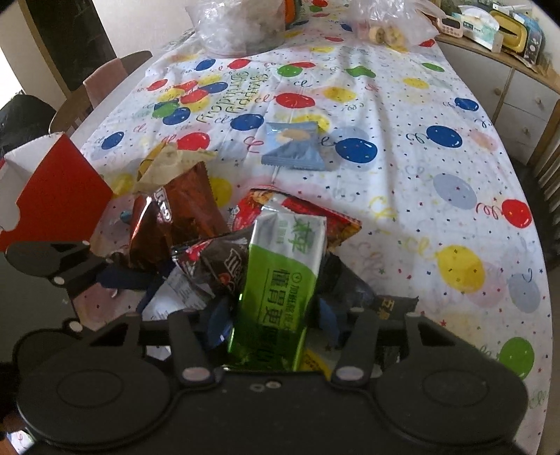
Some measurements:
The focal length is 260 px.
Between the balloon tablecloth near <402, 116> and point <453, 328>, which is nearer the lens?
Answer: point <453, 328>
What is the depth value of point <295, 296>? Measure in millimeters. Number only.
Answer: 129
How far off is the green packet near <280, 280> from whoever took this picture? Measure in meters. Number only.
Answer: 0.131
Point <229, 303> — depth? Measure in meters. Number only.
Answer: 0.135
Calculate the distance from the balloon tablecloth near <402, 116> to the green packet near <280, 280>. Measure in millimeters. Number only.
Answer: 279
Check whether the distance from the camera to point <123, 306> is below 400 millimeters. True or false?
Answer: True
